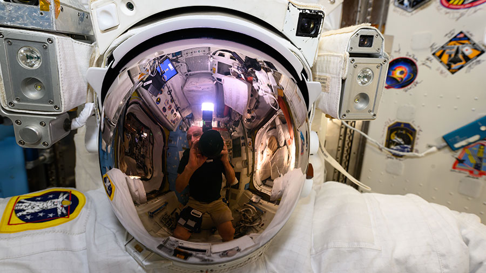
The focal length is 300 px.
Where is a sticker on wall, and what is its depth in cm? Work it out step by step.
Pixel: (458, 52)
Edges: (437, 60), (478, 45)
Span in the image = √((478 − 437)² + (60 − 45)²) = 44 px
Real span ≈ 8.5 cm
Distance from the camera = focal length × real span ÷ span in the image = 300 × 8.5 ÷ 44 = 58.0 cm
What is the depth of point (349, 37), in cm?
34.4
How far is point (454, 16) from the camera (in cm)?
57.2
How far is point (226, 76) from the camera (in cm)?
26.9
